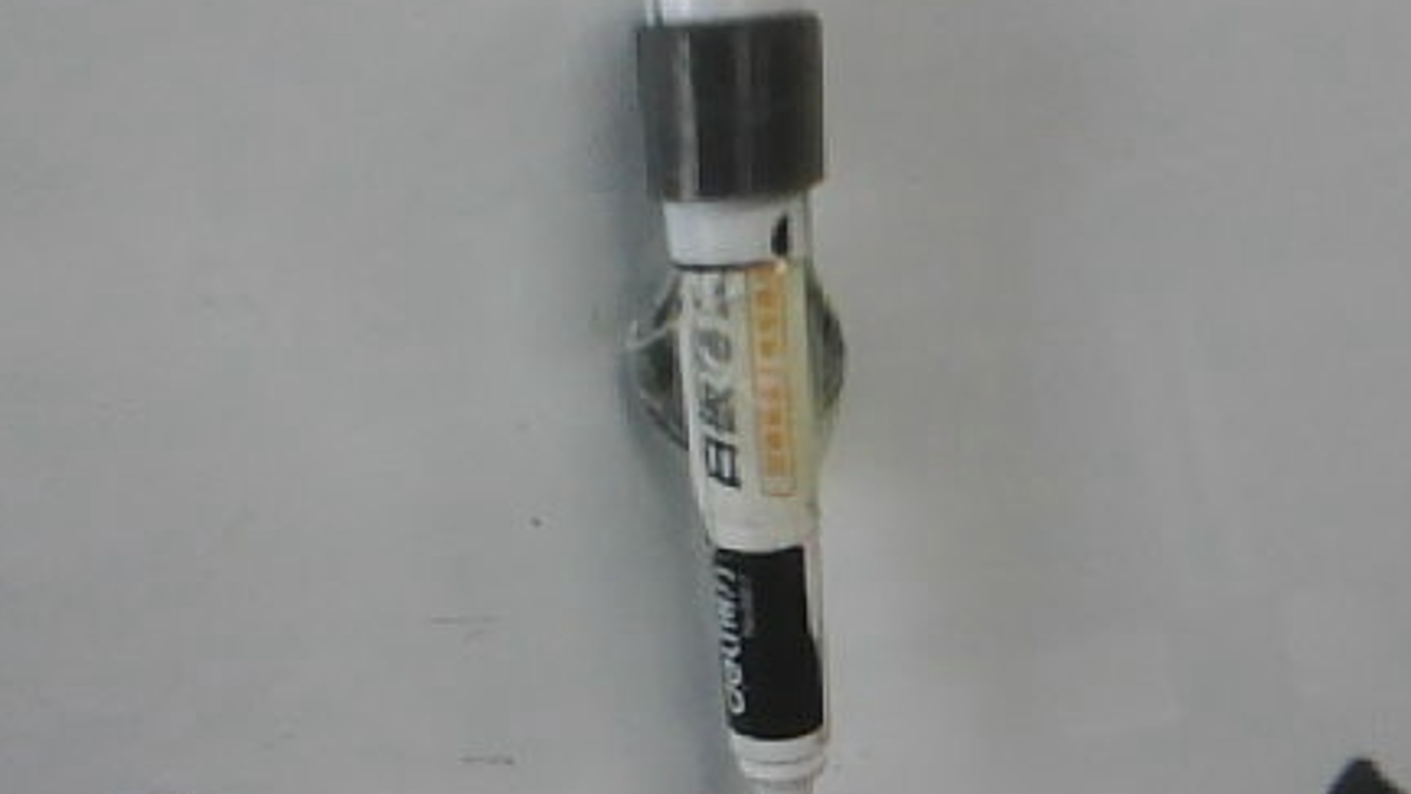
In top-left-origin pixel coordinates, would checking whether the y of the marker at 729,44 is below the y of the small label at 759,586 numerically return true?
yes
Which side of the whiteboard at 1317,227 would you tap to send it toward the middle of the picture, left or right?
right
